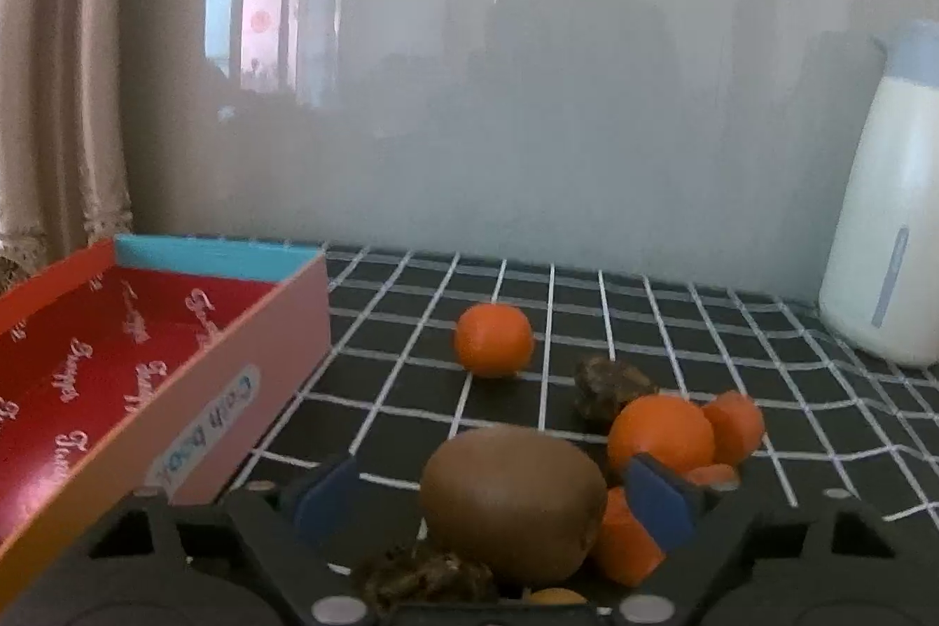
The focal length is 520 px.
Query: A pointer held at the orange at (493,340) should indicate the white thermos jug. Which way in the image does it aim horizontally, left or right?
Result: right
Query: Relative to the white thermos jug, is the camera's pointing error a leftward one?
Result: yes
